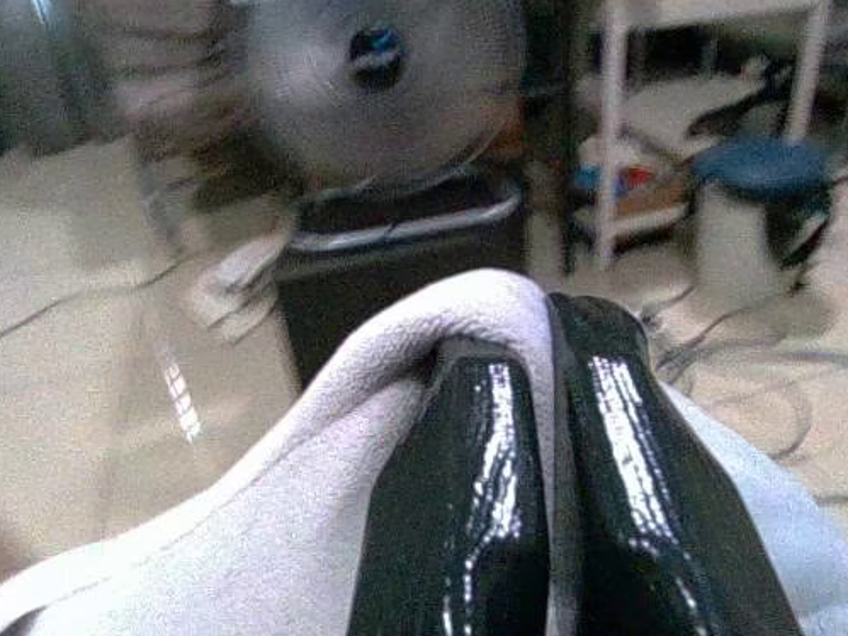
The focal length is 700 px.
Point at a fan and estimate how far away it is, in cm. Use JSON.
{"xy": [388, 39], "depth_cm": 103.3}
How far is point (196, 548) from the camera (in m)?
0.10
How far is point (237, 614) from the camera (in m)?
0.10
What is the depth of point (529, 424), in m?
0.07
